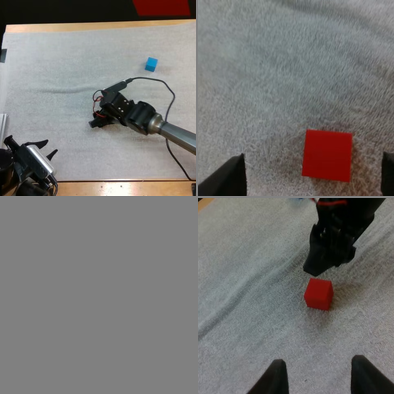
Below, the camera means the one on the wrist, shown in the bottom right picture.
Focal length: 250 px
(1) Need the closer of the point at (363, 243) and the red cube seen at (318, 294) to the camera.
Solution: the red cube seen at (318, 294)
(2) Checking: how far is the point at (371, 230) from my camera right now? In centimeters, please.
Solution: 51 cm
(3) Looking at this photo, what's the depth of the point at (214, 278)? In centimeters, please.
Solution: 53 cm
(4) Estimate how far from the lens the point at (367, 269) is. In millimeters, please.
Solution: 464 mm
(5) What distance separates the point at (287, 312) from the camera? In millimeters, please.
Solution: 453 mm
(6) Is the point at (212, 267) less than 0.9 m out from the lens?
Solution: yes
